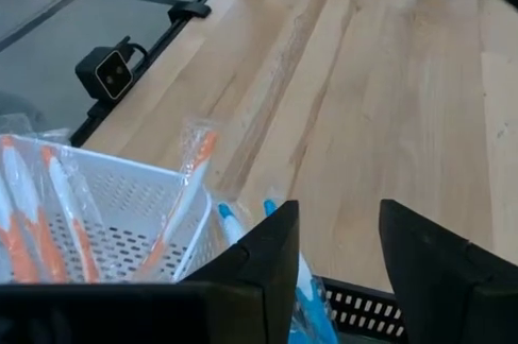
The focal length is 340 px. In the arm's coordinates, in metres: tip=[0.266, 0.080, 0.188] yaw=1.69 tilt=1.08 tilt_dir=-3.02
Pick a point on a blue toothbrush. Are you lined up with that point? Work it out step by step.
Blue toothbrush: pixel (311, 303)
Spot straight below the gripper: (324, 330)
Gap right in the image ≈ -0.008 m
Gap up in the image ≈ 0.015 m
Image right, in the arm's axes = (cos(yaw), sin(yaw)) = (cos(1.69), sin(1.69)) = (-0.119, 0.993)
Image up, in the arm's axes = (-sin(yaw), cos(yaw)) = (-0.993, -0.119)
Move = gap right × image right + gap up × image up = -0.008 × (-0.119, 0.993) + 0.015 × (-0.993, -0.119) = (-0.014, -0.010) m
Target = tip + move = (0.266, 0.080) + (-0.014, -0.010) = (0.252, 0.070) m
Length of the move = √((-0.014)² + (-0.010)²) = 0.017 m
Lined up (within 0.02 m)? 0.017 < 0.02, so yes
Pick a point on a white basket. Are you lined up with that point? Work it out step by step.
White basket: pixel (134, 188)
Spot straight below the gripper: (324, 330)
Gap right in the image ≈ -0.143 m
Gap up in the image ≈ 0.095 m
Image right, in the arm's axes = (cos(yaw), sin(yaw)) = (cos(1.69), sin(1.69)) = (-0.119, 0.993)
Image up, in the arm's axes = (-sin(yaw), cos(yaw)) = (-0.993, -0.119)
Move = gap right × image right + gap up × image up = -0.143 × (-0.119, 0.993) + 0.095 × (-0.993, -0.119) = (-0.077, -0.153) m
Target = tip + move = (0.266, 0.080) + (-0.077, -0.153) = (0.189, -0.073) m
Length of the move = √((-0.077)² + (-0.153)²) = 0.171 m
Lined up (within 0.02 m)? 0.171 ≥ 0.02, so no
